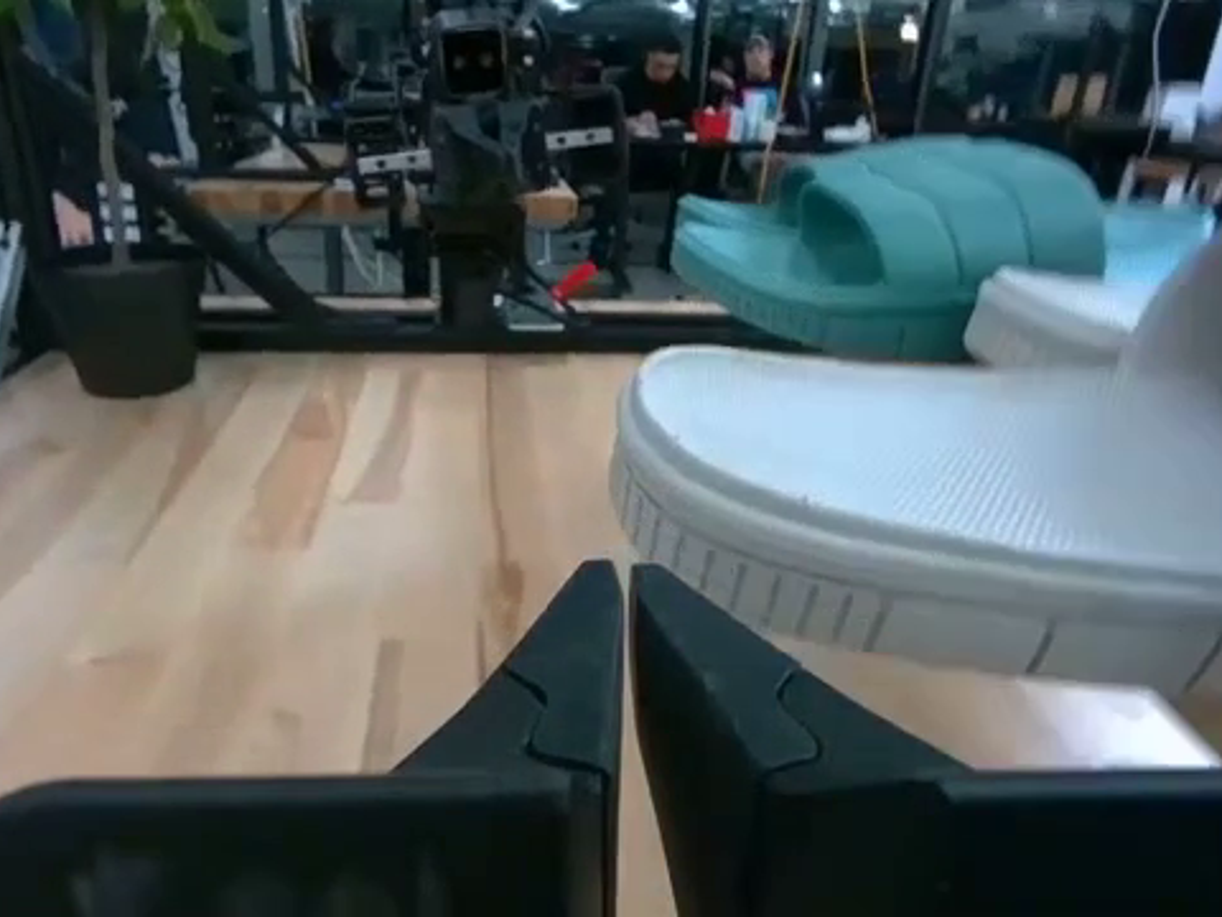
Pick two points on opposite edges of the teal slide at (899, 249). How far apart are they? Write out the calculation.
Real span ≈ 15.1 cm
Endpoints: (675, 249), (1103, 249)
Apparent span = 1103 - 675 = 428 px
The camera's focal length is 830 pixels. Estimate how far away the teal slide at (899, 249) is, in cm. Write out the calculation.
Depth = focal length * real span / apparent span = 830 * 15.1 / 428 = 29.3 cm
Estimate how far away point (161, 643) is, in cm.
36.2
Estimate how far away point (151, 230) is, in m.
0.68
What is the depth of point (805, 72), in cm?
447.1
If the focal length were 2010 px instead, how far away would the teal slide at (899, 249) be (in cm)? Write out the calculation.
Depth = focal length * real span / apparent span = 2010 * 15.1 / 428 = 70.9 cm
